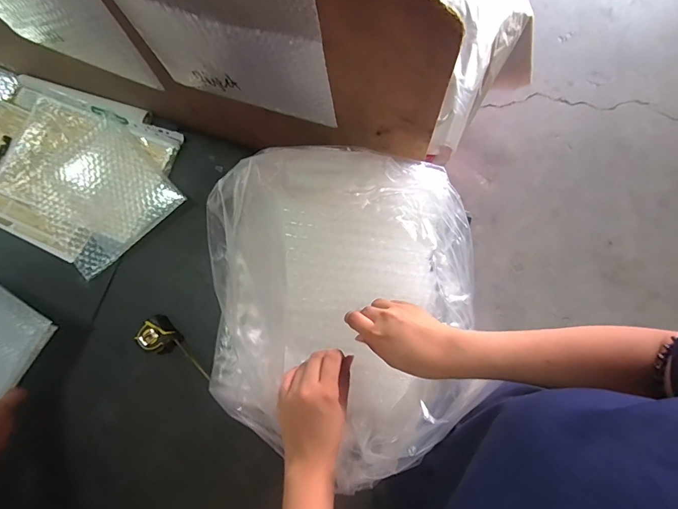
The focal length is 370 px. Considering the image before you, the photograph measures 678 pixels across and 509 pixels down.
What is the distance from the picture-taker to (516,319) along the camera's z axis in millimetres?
1294

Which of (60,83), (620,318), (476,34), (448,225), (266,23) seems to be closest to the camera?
(266,23)

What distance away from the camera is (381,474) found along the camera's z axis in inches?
14.47

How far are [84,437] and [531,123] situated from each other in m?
1.620

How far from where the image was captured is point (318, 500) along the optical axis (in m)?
0.371

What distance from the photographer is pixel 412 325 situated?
1.291 ft

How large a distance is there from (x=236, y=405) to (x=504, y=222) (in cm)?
121.1

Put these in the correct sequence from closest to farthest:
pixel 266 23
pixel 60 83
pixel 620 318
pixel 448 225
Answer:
pixel 266 23 < pixel 448 225 < pixel 60 83 < pixel 620 318

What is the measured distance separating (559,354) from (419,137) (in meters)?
0.318

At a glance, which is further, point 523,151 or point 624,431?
point 523,151

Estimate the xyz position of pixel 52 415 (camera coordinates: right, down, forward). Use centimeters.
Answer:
(-47.3, 26.6, 68.4)

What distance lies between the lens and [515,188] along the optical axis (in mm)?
1383

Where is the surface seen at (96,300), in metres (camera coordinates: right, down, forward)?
(-0.437, 0.081, 0.730)

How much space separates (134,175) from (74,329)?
0.298m

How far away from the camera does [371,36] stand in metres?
0.341

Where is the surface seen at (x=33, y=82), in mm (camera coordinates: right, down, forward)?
(-619, -355, 812)

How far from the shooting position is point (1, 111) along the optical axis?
81.2 cm

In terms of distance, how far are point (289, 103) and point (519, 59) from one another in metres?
0.603

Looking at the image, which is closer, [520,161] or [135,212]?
[135,212]

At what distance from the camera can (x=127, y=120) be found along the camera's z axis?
77.2 centimetres

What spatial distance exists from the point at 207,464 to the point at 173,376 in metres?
0.167

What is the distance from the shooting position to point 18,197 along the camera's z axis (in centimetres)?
78.3
